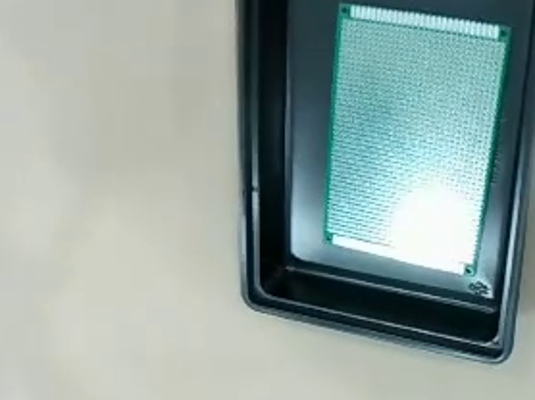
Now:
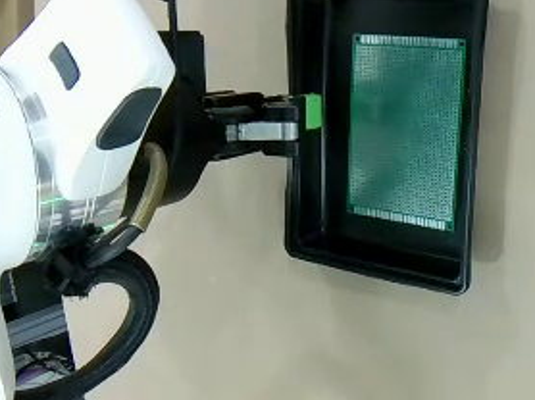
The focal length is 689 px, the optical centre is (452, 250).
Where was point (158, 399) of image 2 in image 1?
out of view
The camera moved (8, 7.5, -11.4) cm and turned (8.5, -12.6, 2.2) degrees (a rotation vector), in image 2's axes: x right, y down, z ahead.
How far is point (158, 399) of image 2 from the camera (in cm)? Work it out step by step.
Same point in image 1: out of view, so can't triangulate
Depth by eye ≈ 61.2 cm
